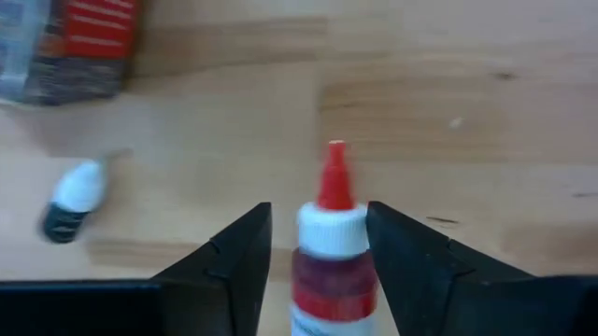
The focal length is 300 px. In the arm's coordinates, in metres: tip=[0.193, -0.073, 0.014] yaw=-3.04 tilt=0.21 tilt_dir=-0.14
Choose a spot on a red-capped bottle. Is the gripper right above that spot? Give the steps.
Red-capped bottle: at (329, 245)
Going straight down, the gripper lands at: (327, 218)
Gap right in the image ≈ 0.002 m
Gap up in the image ≈ -0.006 m
Image right, in the arm's axes = (cos(yaw), sin(yaw)) = (cos(-3.04), sin(-3.04)) = (-0.995, -0.101)
Image up, in the arm's axes = (-sin(yaw), cos(yaw)) = (0.101, -0.995)
Move = gap right × image right + gap up × image up = 0.002 × (-0.995, -0.101) + (-0.006) × (0.101, -0.995) = (-0.003, 0.006) m
New position = tip + move = (0.193, -0.073) + (-0.003, 0.006) = (0.190, -0.067) m
Distance to move = √((-0.003)² + 0.006²) = 0.007 m
Lined up (within 0.02 m)? 0.007 < 0.02, so yes
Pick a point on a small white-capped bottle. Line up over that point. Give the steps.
Small white-capped bottle: at (71, 200)
Going straight down, the gripper lands at: (327, 218)
Gap right in the image ≈ -0.116 m
Gap up in the image ≈ -0.006 m, ignoring height (the point only appears above the landing spot because of the viewpoint)
Image right, in the arm's axes = (cos(yaw), sin(yaw)) = (cos(-3.04), sin(-3.04)) = (-0.995, -0.101)
Image up, in the arm's axes = (-sin(yaw), cos(yaw)) = (0.101, -0.995)
Move = gap right × image right + gap up × image up = -0.116 × (-0.995, -0.101) + (-0.006) × (0.101, -0.995) = (0.115, 0.018) m
New position = tip + move = (0.193, -0.073) + (0.115, 0.018) = (0.308, -0.055) m
Distance to move = √(0.115² + 0.018²) = 0.116 m
Lined up to begin with (within 0.02 m)? 0.116 ≥ 0.02, so no
